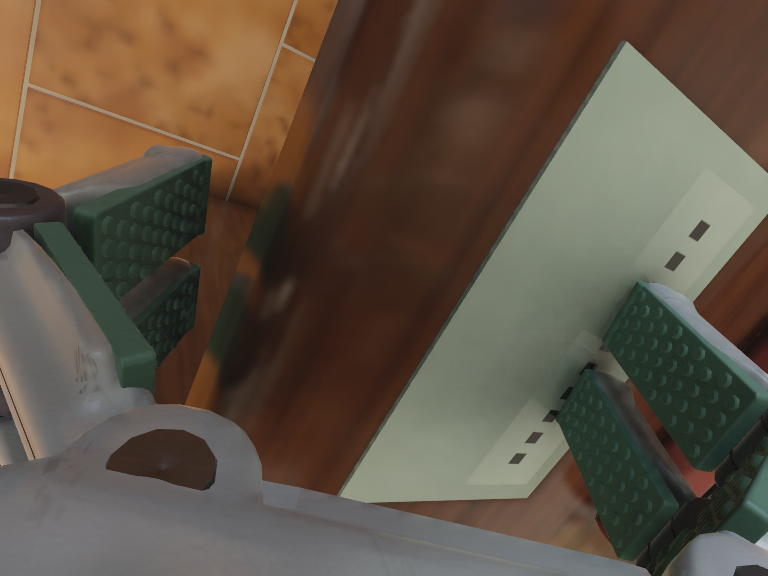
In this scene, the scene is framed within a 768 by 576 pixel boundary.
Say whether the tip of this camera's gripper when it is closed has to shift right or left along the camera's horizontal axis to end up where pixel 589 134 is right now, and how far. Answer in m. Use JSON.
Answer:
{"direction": "right", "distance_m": 0.034}

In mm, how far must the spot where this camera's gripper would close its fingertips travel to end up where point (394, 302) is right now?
32

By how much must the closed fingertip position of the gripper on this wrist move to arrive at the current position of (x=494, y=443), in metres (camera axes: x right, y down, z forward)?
(0.027, 0.043, 0.011)

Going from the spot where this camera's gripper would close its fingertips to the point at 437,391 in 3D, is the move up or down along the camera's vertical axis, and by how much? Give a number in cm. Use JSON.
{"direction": "down", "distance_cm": 2.2}

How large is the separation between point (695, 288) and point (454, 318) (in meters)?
0.081

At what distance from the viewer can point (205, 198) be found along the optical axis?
0.376 ft

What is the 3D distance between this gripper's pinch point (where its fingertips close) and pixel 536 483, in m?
0.089

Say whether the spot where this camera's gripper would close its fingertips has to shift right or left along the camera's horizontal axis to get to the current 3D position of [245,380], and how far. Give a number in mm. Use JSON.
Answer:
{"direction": "left", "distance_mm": 34}

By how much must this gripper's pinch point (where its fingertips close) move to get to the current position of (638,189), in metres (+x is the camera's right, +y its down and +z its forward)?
(0.051, -0.026, -0.025)

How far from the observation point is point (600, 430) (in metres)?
0.122

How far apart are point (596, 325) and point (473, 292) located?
0.150 feet

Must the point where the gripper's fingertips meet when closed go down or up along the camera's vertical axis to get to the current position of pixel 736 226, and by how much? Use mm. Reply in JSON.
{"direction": "up", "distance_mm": 21}

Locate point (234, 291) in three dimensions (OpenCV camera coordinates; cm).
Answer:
(-3.3, 0.1, 10.1)

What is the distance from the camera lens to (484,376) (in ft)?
0.394

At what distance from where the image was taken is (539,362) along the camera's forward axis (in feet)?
0.413

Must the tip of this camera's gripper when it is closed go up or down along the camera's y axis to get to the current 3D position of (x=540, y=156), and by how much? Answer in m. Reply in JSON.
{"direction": "up", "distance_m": 0.030}

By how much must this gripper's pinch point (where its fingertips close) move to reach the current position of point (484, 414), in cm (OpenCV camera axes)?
(2.2, 3.1, 0.1)

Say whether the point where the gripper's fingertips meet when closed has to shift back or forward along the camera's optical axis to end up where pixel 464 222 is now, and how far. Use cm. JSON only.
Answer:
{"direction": "back", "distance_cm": 3.6}

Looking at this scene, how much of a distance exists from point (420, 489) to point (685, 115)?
11.7 cm

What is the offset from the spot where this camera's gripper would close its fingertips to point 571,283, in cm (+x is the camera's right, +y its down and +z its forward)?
(4.0, -0.5, -1.6)
